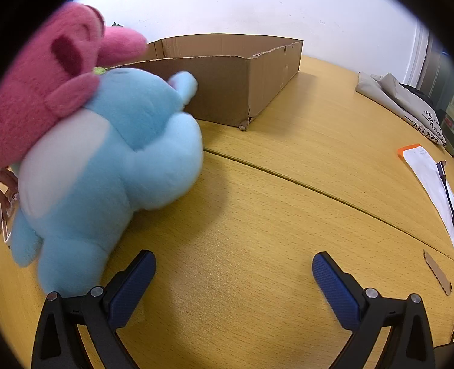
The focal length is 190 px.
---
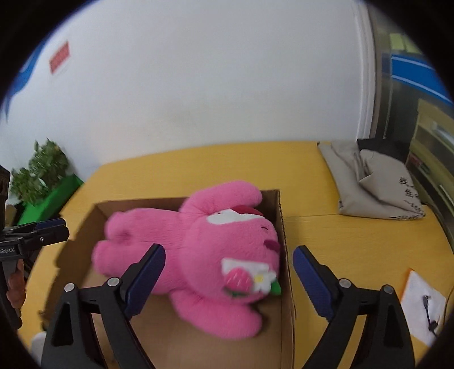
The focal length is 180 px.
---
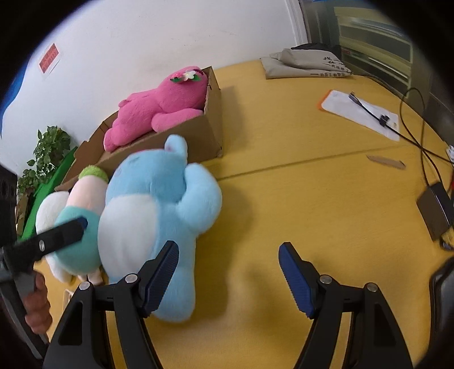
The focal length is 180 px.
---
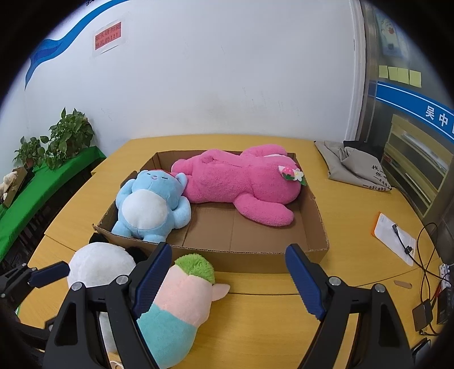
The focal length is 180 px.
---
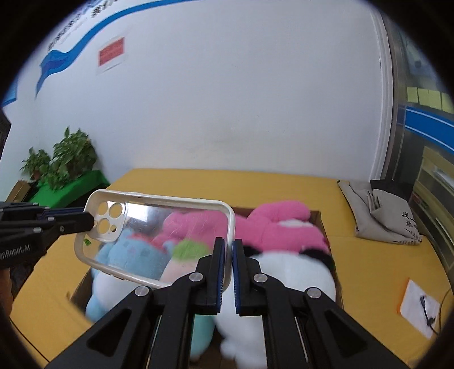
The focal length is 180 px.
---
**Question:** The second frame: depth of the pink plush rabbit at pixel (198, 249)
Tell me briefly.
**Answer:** Close to 8.2 inches.

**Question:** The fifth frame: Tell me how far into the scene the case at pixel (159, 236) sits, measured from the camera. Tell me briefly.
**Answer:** I'd estimate 5.8 inches.

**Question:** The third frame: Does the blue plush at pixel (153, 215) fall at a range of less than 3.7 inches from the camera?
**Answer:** no

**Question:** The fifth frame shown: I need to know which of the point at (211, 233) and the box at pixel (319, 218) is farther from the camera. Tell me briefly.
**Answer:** I'd go with the box at pixel (319, 218).

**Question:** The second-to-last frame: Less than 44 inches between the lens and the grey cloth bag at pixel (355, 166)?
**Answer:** yes

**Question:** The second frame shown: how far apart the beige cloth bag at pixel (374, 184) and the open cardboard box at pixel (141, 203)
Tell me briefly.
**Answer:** I get 22.9 inches.

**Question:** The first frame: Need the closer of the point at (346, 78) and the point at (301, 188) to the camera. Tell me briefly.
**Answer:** The point at (301, 188) is closer to the camera.

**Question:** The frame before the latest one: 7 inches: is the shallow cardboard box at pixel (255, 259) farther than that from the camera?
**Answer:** yes

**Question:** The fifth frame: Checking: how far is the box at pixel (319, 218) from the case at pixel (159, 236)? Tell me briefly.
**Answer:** Around 15.0 inches, point to point.

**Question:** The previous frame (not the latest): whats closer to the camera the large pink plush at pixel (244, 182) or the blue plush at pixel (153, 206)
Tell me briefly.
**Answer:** The blue plush.

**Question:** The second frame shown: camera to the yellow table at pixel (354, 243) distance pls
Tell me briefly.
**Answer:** It's about 12.0 inches away.

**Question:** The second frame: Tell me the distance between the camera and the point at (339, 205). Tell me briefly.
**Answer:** Depth: 15.3 inches.

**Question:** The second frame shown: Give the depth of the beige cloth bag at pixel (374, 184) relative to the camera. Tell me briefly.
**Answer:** About 13.4 inches.

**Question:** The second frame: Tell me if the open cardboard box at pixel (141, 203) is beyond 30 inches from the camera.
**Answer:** no

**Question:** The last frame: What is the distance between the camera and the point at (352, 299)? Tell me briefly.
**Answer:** 10.9 inches from the camera.

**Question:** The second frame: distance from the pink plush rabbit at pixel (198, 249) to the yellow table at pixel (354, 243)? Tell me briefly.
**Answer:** That's roughly 13.1 inches.

